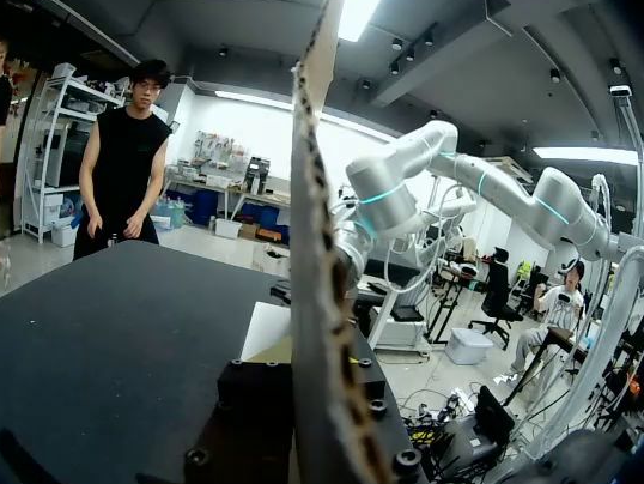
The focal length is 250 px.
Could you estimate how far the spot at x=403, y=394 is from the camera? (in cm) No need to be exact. About 135 cm.
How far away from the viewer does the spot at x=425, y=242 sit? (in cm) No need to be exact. About 203 cm.
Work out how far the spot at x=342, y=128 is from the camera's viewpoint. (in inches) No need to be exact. About 184 in.
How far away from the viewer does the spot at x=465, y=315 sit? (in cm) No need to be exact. About 327 cm.
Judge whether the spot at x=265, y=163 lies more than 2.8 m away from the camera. Yes.
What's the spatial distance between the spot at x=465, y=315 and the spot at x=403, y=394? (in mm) About 2529 mm.
